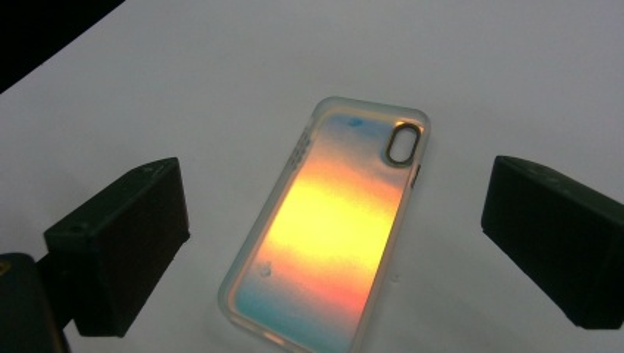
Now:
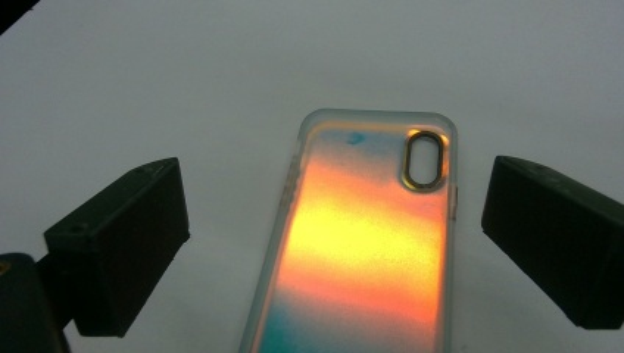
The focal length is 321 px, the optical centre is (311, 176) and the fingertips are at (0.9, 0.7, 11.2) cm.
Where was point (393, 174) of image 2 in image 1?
[378, 151]
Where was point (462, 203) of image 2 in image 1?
[423, 178]
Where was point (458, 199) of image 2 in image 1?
[419, 173]
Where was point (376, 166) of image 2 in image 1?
[366, 145]
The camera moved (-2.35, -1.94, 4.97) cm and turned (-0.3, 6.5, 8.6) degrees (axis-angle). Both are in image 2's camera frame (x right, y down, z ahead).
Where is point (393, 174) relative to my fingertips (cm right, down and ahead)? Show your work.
Same point in image 1: (378, 151)
Lens distortion: small
Without the rotation = (378, 151) rotated by (0.3, -6.5, -8.6) degrees = (336, 143)
Disparity in x = 336 - 393 = -57 px
Pixels from centre = 336 - 311 = 25 px
Depth = (focal length × move right - pixels from centre × move ahead) / disparity = (321 × (-2.35) - 25 × 4.97) / (-57) = (-754.35 - 124.25) / (-57) = -878.6 / (-57) = 15.4 cm
Right of the camera = (x - centre x) × depth / focal length = (393 - 311) × 15.4 / 321 = 3.9 cm
Down from the camera = (y - centre y) × depth / focal length = (174 - 176) × 15.4 / 321 = -0.1 cm
From the fingertips = (right, down, depth) - fingertips = (3.9, -0.1, 15.4) - (0.9, 0.7, 11.2) = (3.0, -0.8, 4.2) cm
Between the fingers? no
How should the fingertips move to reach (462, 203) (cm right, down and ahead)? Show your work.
Same point in image 1: (423, 178)
Lens distortion: small
Without the rotation = (423, 178) rotated by (0.3, -6.5, -8.6) degrees = (383, 163)
Disparity in x = 383 - 462 = -79 px
Pixels from centre = 383 - 311 = 72 px
Depth = (focal length × move right - pixels from centre × move ahead) / disparity = (321 × (-2.35) - 72 × 4.97) / (-79) = (-754.35 - 357.84) / (-79) = -1112.19 / (-79) = 14.1 cm
Right of the camera = (x - centre x) × depth / focal length = (462 - 311) × 14.1 / 321 = 6.6 cm
Down from the camera = (y - centre y) × depth / focal length = (203 - 176) × 14.1 / 321 = 1.2 cm
From the fingertips = (right, down, depth) - fingertips = (6.6, 1.2, 14.1) - (0.9, 0.7, 11.2) = (5.7, 0.5, 2.9) cm
Between the fingers? no
